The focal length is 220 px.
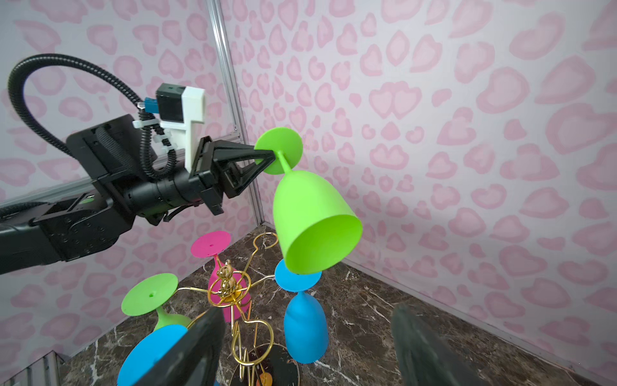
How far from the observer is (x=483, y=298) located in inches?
21.37

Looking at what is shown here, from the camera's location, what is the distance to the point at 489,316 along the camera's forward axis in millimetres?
549

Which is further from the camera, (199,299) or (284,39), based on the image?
(199,299)

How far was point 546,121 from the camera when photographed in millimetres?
369

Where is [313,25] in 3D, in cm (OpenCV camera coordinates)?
(1.7, -41.2, 56.3)

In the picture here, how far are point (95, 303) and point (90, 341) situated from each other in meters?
0.114

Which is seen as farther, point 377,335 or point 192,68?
point 192,68

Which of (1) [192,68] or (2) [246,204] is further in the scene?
(2) [246,204]

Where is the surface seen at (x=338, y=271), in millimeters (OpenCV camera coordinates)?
(108, 247, 736)

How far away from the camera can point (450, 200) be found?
51.0 centimetres

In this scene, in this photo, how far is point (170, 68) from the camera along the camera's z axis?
0.678 metres

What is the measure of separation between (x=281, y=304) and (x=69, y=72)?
78.4 centimetres

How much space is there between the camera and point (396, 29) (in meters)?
0.457

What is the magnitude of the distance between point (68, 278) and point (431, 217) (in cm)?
99.8

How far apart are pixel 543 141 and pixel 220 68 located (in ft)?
2.983

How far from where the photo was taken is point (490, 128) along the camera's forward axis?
1.373ft

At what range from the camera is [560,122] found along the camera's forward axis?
360 mm
